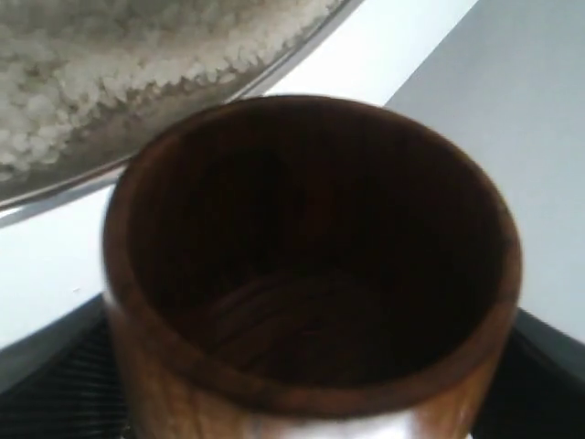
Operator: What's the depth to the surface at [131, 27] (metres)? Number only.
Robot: 0.096
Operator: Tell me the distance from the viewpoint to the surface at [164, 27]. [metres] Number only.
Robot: 0.101
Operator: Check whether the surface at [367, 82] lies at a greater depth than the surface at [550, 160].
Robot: no
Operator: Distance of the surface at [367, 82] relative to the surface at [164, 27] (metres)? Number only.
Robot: 0.226
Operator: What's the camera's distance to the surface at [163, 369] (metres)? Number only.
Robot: 0.062
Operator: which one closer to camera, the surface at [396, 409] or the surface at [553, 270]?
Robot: surface at [396, 409]
